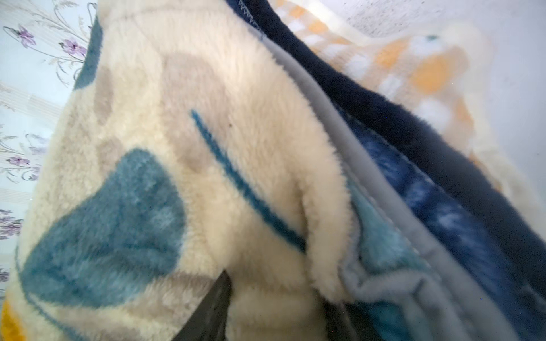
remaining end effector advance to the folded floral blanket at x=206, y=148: 0.7 inches
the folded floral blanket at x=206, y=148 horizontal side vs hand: left
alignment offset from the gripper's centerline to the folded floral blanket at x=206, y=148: left 1.2 inches / up 2.3 inches
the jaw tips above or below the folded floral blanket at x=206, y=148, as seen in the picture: below
